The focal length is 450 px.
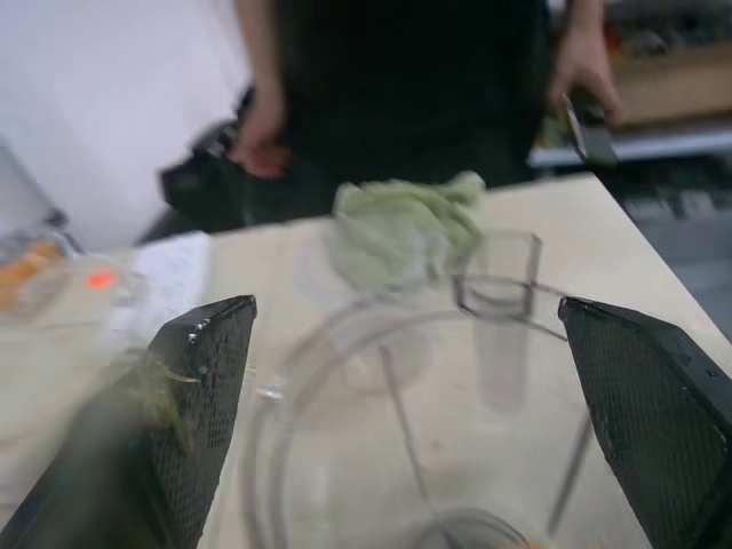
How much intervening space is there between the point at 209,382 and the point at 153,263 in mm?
502

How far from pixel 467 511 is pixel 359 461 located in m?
0.077

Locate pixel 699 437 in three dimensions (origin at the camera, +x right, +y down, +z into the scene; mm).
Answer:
(46, 22, 61)

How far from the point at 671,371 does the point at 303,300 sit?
0.398 m

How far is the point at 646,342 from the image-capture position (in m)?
0.072

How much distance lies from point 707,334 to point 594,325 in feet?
1.069

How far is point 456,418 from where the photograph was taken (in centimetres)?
31.9

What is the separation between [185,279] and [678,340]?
481 millimetres

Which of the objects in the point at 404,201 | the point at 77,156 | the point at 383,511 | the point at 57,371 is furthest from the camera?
the point at 77,156

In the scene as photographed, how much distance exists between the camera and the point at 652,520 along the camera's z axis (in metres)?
0.071

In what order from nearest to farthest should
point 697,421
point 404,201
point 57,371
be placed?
1. point 697,421
2. point 57,371
3. point 404,201

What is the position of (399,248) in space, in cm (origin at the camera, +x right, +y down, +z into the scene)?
(3.5, -3.0, 45.7)

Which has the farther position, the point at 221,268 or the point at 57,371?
the point at 221,268

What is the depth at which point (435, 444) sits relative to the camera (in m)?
0.307

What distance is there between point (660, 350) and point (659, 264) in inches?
15.77

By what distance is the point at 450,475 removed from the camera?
0.289 meters

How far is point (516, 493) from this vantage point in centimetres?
27.2

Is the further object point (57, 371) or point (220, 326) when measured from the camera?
point (57, 371)

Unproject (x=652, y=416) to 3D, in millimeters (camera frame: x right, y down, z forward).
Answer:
(46, 22, 70)

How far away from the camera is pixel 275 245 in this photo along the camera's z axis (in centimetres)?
54.2

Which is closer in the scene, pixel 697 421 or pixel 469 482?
pixel 697 421

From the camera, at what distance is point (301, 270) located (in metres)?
0.492

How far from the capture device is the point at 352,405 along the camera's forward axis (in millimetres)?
343
